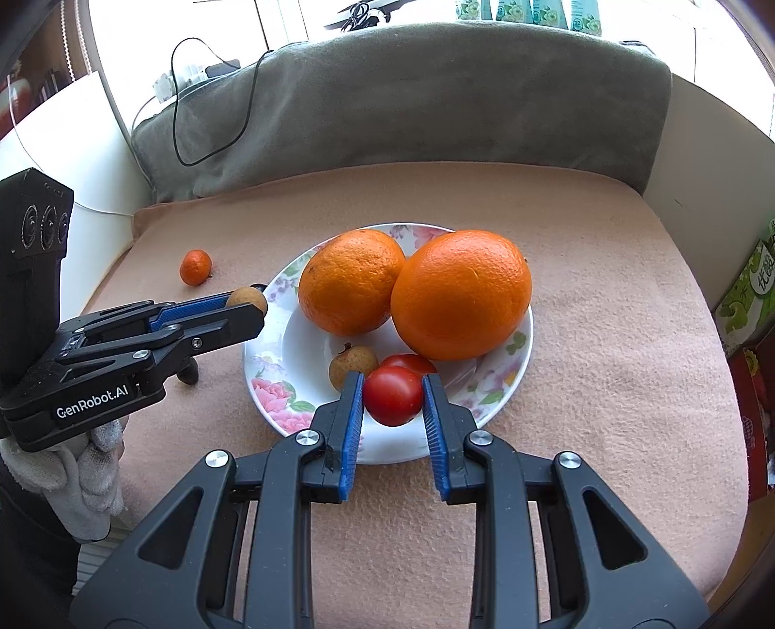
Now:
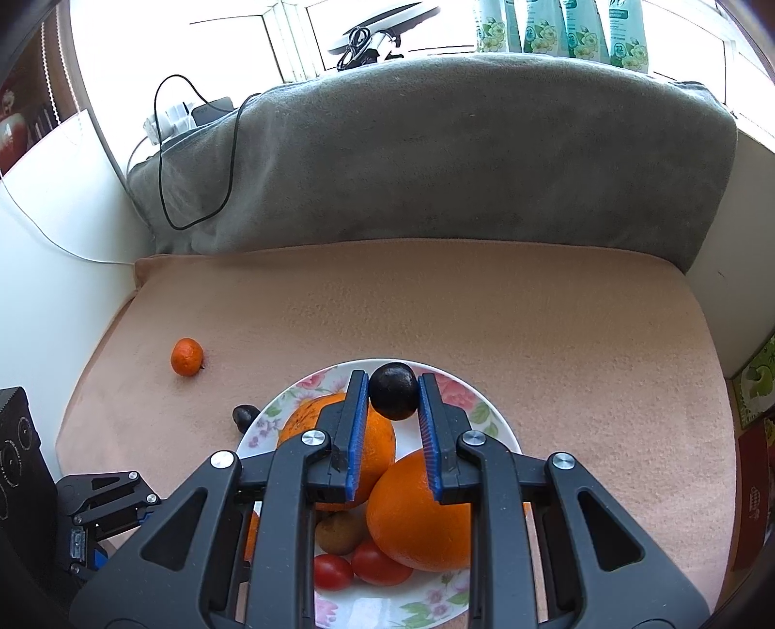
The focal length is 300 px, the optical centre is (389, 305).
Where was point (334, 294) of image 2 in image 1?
[338, 204]
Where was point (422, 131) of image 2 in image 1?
[415, 72]
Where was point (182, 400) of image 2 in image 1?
hidden
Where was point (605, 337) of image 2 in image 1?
[573, 223]
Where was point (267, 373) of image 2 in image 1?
[278, 265]
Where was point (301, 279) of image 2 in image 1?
[306, 199]
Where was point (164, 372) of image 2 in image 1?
[171, 289]
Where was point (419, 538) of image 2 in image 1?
[447, 296]
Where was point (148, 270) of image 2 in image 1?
[147, 220]
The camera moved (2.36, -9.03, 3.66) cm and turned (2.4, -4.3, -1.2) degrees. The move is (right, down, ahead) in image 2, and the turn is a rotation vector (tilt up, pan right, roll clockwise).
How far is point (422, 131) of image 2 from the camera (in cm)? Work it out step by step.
In image 1: (415, 72)
Lens distortion: too large to triangulate
Depth by eye ≈ 20.7 cm
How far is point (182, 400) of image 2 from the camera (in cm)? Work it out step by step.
In image 1: hidden, so can't triangulate
Depth by eye ≈ 24.4 cm
